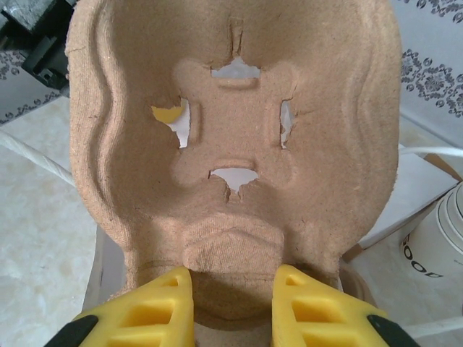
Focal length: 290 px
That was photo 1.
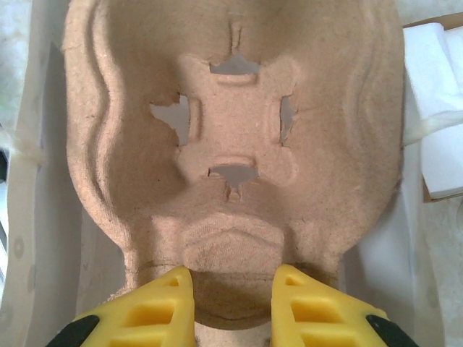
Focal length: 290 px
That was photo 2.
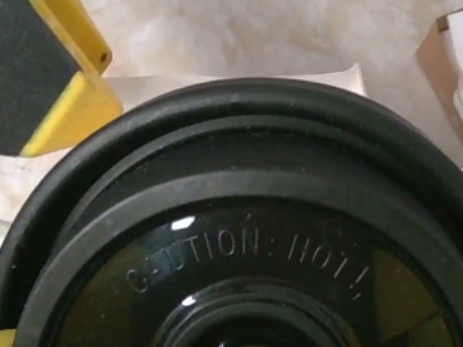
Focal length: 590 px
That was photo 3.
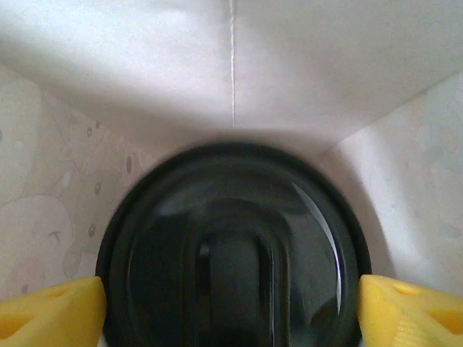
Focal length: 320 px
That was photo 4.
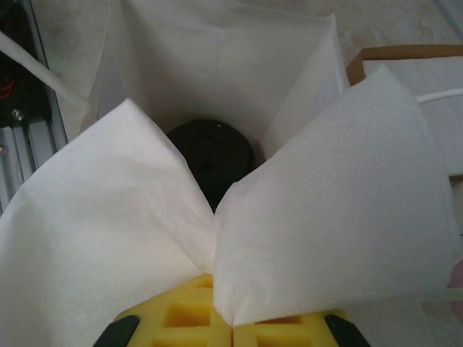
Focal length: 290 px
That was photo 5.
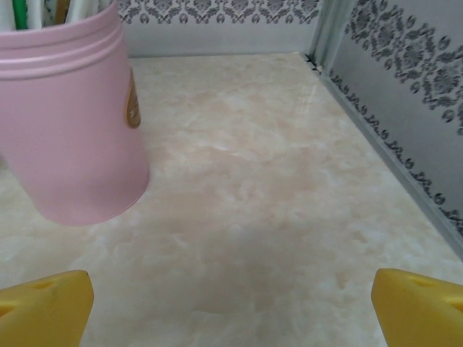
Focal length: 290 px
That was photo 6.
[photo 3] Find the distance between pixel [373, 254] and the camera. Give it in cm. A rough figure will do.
Approx. 8 cm

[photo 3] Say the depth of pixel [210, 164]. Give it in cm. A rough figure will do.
Approx. 8 cm

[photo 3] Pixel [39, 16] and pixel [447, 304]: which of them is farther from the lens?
Pixel [39, 16]

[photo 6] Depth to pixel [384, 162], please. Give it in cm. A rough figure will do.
Approx. 32 cm

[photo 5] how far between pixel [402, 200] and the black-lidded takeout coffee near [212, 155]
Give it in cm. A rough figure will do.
Approx. 18 cm

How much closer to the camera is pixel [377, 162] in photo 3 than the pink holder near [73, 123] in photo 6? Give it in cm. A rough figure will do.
8 cm

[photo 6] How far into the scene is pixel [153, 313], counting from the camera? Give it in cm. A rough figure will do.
Approx. 20 cm

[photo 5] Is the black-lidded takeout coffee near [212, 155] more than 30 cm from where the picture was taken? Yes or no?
No

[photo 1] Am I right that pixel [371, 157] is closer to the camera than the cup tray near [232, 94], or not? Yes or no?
Yes

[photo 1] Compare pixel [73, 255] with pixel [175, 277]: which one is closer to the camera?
Pixel [175, 277]

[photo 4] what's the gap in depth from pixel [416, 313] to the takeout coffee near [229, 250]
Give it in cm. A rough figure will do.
Approx. 3 cm

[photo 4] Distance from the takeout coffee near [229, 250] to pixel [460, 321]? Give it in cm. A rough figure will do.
Approx. 6 cm

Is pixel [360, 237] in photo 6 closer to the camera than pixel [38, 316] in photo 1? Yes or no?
Yes

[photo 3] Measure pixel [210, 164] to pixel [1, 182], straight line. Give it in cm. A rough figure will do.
Approx. 46 cm

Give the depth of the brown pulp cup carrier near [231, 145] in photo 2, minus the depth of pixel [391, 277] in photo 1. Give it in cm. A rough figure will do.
-26 cm

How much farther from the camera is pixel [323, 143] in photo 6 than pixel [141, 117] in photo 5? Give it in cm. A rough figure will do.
25 cm

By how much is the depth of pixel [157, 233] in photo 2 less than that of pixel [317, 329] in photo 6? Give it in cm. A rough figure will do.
11 cm

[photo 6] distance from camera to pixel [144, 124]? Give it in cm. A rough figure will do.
Approx. 33 cm

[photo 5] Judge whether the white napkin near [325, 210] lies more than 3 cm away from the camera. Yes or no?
Yes

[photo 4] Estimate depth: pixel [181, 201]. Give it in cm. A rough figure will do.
Approx. 10 cm

